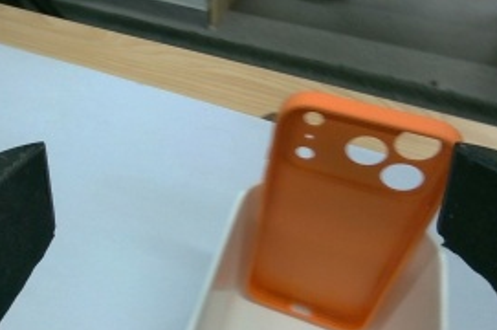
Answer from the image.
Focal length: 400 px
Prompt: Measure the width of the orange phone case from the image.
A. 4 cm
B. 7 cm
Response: B. 7 cm

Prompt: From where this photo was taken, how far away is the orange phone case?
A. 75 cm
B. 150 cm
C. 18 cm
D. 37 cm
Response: C. 18 cm

